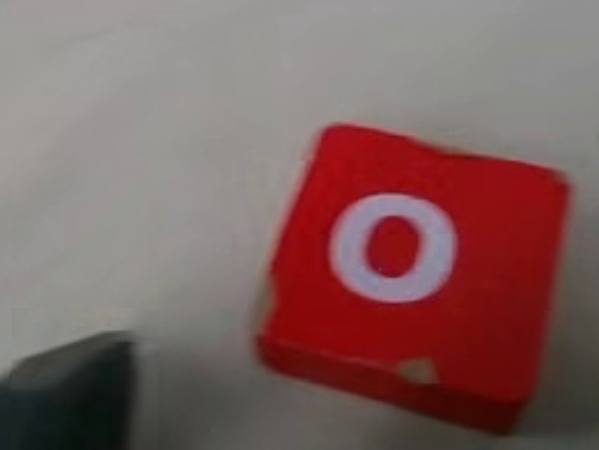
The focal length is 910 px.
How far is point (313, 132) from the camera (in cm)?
12.6
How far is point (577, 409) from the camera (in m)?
0.109
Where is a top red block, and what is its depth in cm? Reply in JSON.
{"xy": [414, 265], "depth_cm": 10.3}
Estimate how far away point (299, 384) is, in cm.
11.0
